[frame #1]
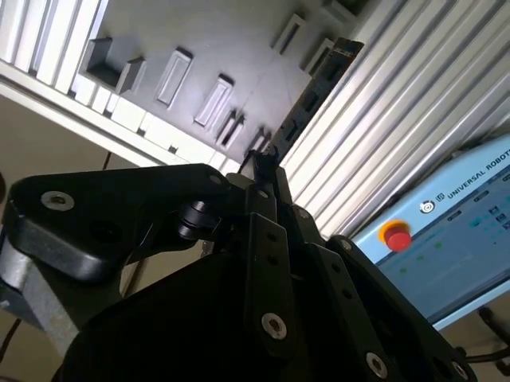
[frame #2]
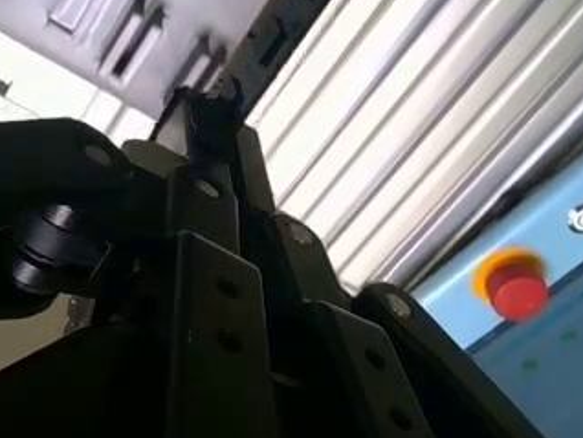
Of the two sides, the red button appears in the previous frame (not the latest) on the right.
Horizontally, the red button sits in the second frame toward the right.
